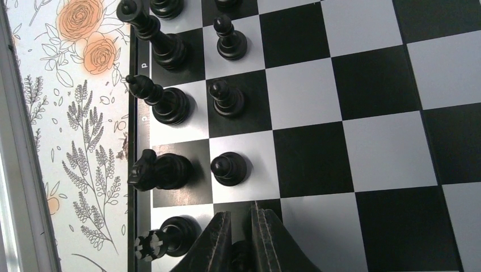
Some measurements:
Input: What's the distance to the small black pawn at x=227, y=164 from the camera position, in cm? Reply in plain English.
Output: Around 10.5 cm.
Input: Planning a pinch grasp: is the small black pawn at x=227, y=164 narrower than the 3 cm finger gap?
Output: yep
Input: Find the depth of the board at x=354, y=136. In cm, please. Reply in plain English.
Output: That's 10.8 cm.
